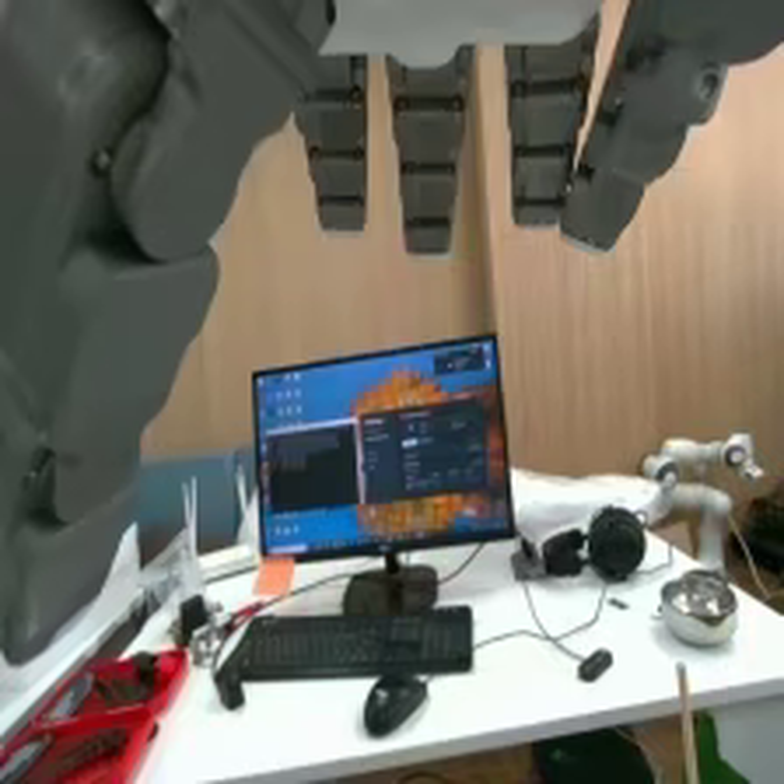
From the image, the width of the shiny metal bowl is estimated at 11 cm.
